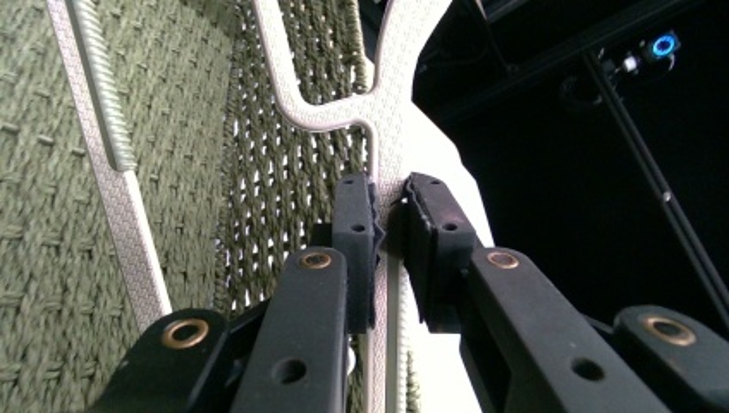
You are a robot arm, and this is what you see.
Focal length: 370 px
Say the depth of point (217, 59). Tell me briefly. 27.2cm.
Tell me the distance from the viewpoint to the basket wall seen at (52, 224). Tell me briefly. Roughly 15.8cm from the viewpoint.
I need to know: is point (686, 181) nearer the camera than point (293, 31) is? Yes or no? No
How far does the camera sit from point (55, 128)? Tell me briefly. 17.1cm from the camera.
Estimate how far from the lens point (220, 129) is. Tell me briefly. Somewhere near 25.2cm.
